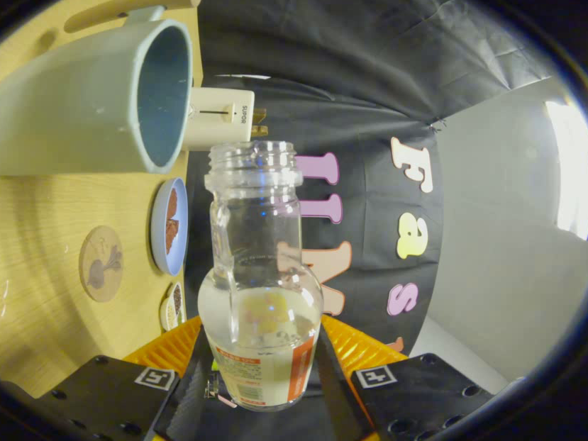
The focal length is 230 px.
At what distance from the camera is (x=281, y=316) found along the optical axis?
0.091m

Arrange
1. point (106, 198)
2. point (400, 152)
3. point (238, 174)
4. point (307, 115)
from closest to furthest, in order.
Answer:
point (238, 174), point (106, 198), point (307, 115), point (400, 152)

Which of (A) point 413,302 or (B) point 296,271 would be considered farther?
(A) point 413,302

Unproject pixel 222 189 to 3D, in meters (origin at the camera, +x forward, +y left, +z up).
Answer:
(0.087, 0.028, 0.014)

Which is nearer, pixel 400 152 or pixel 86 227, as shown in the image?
pixel 86 227

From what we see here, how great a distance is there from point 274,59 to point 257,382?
91.6 cm

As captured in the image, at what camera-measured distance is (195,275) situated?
2.433 ft

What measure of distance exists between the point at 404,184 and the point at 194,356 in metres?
1.245

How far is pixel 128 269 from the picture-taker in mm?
275

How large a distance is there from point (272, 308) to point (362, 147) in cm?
108.2

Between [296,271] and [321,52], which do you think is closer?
[296,271]

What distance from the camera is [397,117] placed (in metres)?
1.108

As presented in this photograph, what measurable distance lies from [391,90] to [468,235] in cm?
116.9

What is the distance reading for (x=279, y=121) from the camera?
870mm

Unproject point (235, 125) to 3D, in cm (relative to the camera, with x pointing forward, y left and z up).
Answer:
(35.8, 9.5, 18.8)

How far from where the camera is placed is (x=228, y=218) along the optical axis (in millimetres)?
90

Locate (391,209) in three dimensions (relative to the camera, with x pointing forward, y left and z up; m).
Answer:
(1.063, -0.478, 0.061)

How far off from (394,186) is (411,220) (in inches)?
8.91

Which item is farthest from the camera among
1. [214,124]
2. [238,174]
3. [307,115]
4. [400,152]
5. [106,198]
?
[400,152]

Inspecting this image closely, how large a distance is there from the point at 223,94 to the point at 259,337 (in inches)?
16.37

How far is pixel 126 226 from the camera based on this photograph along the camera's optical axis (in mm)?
273

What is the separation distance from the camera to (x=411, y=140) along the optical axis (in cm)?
118.3

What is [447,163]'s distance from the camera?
4.416ft
